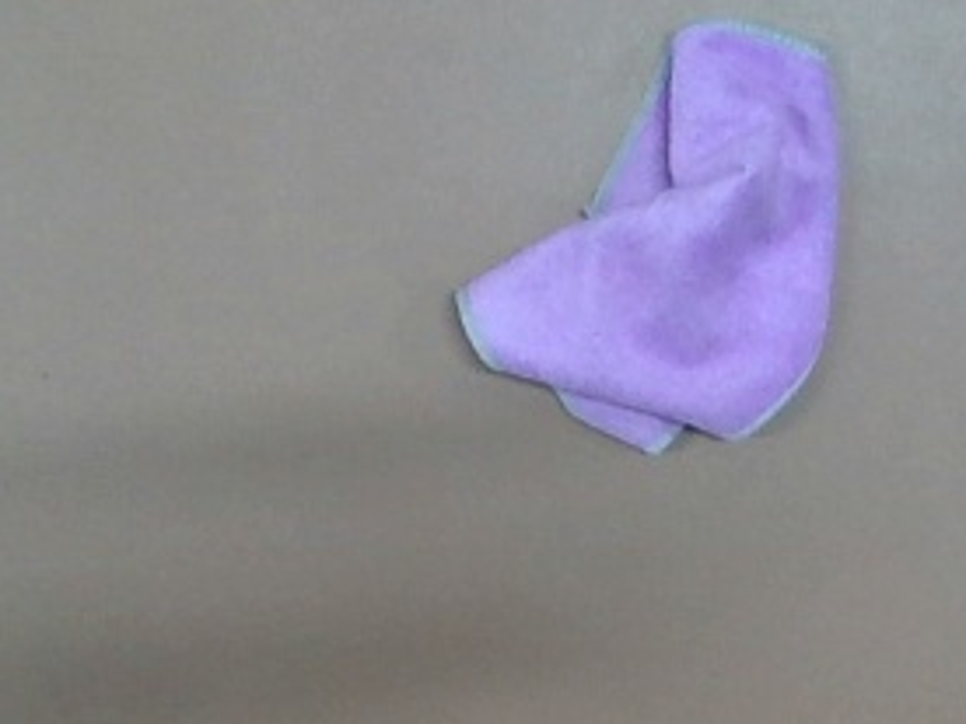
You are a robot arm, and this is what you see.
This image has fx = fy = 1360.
The towel is approximately 12.3 cm in width.
The camera depth at the towel is 59.2 cm.
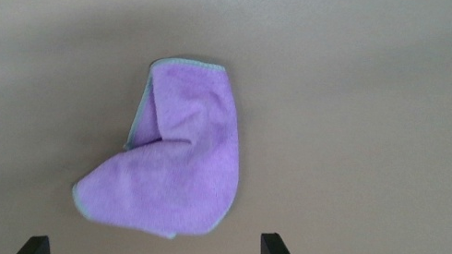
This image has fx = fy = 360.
The camera depth at the towel is 35.0 cm.
